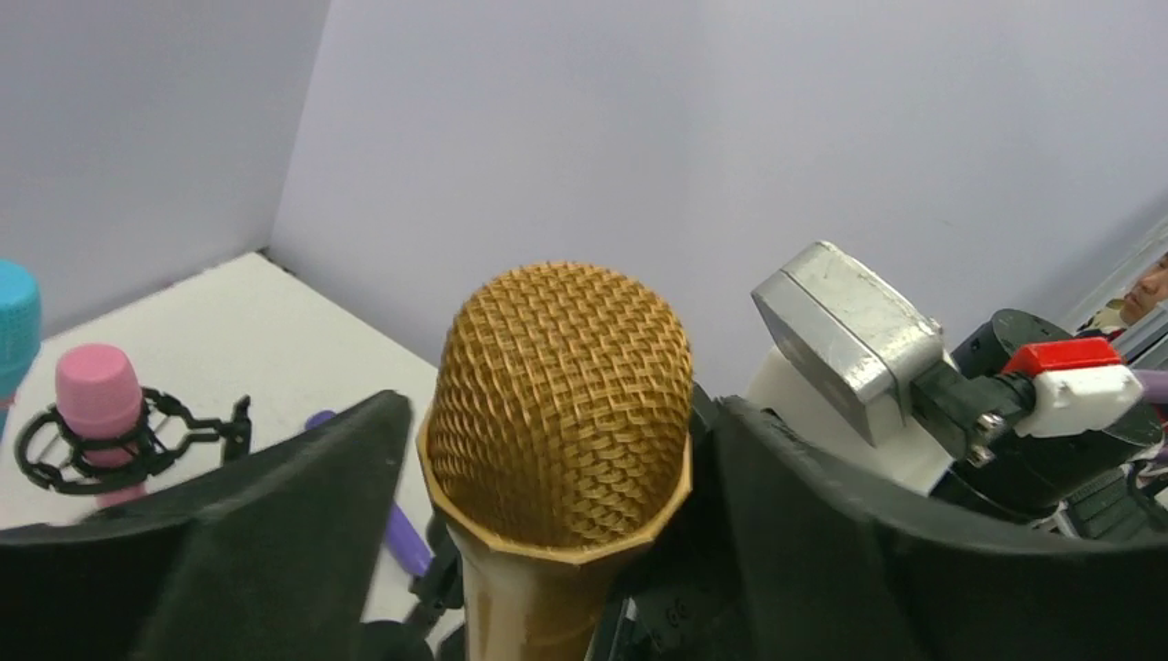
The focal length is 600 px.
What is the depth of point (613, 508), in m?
0.097
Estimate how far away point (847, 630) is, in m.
0.075
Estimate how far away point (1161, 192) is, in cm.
62.1
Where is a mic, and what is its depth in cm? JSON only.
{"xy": [553, 434], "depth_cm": 9.1}
